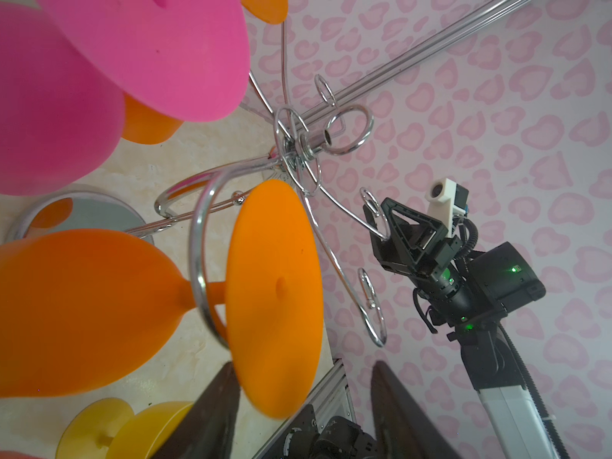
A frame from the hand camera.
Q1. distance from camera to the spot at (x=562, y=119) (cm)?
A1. 56.9

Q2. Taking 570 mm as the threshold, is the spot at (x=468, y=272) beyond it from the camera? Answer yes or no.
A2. No

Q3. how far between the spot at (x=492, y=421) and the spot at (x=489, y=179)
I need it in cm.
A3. 50.7

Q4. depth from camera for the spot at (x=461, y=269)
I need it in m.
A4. 0.340

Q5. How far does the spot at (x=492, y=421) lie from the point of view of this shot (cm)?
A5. 32.7

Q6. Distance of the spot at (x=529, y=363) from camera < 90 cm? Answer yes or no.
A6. Yes

